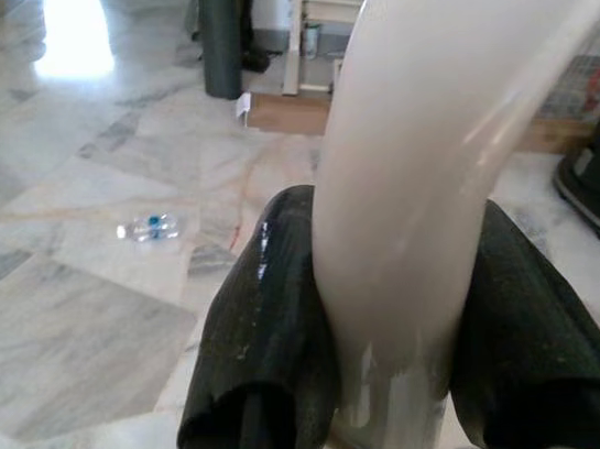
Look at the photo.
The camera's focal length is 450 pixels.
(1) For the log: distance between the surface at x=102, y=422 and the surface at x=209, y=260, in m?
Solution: 0.359 m
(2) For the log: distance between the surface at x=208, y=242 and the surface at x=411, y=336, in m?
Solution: 0.980 m
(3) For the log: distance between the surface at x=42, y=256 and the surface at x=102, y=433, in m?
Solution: 0.415 m
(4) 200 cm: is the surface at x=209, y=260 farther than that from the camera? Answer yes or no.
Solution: no
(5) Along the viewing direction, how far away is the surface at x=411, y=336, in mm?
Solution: 60 mm
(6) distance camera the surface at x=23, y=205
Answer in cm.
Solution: 106.0 cm
